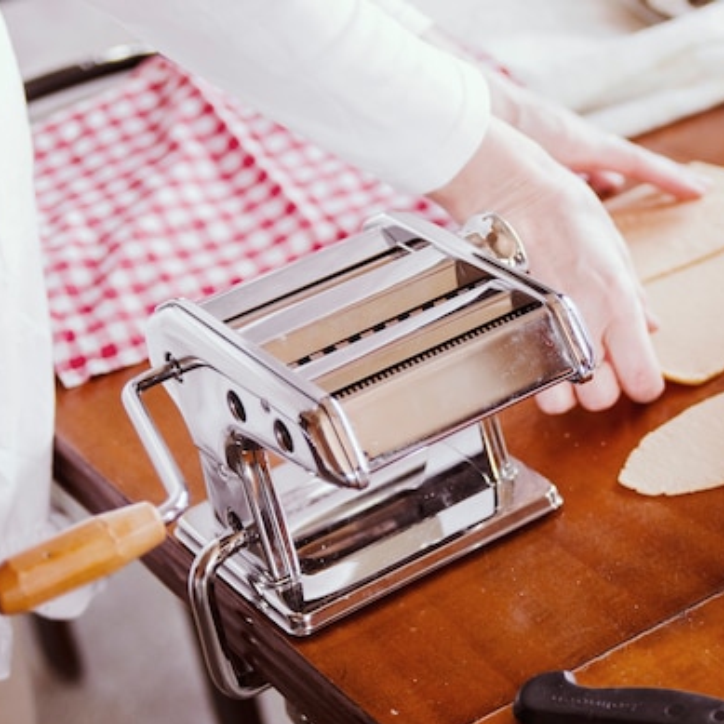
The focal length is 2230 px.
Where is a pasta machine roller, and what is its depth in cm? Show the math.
Location: (354, 415)
Edge pixels: (190, 576), (522, 270)
Size in the image = √((522 - 190)² + (576 - 270)²) = 452 px
Physical size ≈ 24.9 cm
Depth = focal length × physical size / size in the image = 2230 × 24.9 / 452 = 122.8 cm
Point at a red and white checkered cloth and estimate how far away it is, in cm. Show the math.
Location: (175, 209)
Edge pixels: (45, 250), (429, 201)
Size in the image = √((429 - 45)² + (250 - 201)²) = 387 px
Physical size ≈ 28.0 cm
Depth = focal length × physical size / size in the image = 2230 × 28.0 / 387 = 161.3 cm
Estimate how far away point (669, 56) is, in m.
1.768
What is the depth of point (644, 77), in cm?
176.0
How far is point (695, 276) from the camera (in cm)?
151.1
